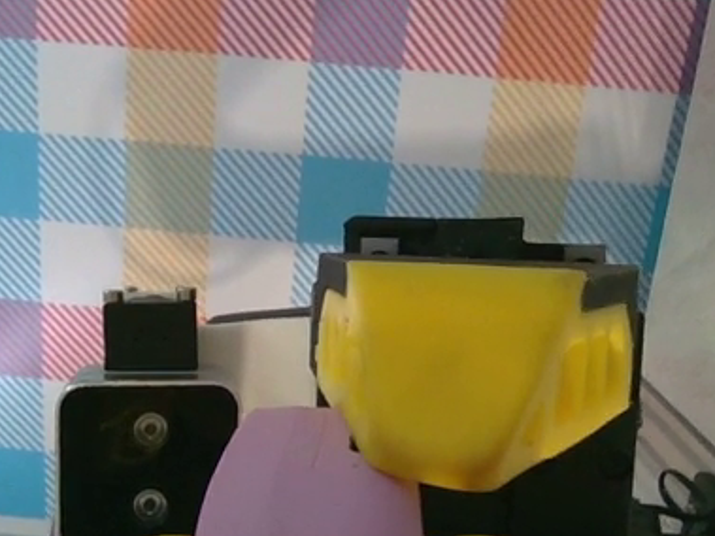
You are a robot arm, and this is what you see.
How far back from the lens is the surface at (x=434, y=418)? 0.091 m
what is distance between the surface at (x=308, y=27) and the surface at (x=634, y=36) 0.304 m
Quick check: how far is the surface at (x=674, y=244) from the surface at (x=127, y=376)? 0.607 m
Give me the difference in range between the surface at (x=308, y=27) and the surface at (x=127, y=376), the first being farther. 0.532 m
Report the depth value at the surface at (x=372, y=491). 0.088 m
Length of the straight line joining the surface at (x=266, y=19) and the surface at (x=434, y=418)? 0.663 m
